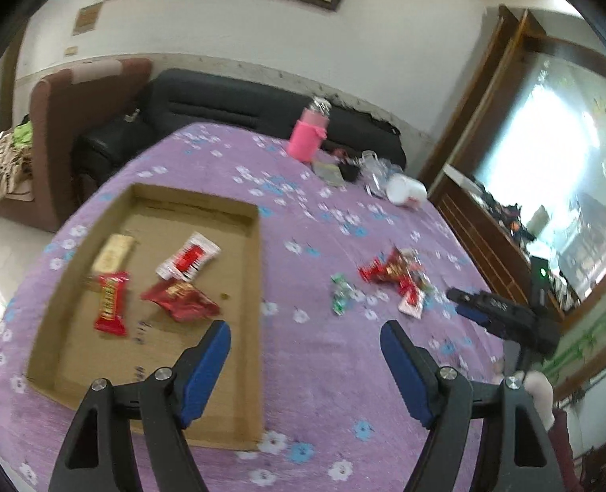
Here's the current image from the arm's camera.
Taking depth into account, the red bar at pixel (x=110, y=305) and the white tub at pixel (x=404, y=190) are 68.5 centimeters apart.
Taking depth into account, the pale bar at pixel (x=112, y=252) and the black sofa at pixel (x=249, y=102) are 140.3 centimeters apart.
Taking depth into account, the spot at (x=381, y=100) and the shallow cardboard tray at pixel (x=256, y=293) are 182.9 centimeters apart.
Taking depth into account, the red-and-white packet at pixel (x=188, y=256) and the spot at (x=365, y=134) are 154.0 centimeters apart.
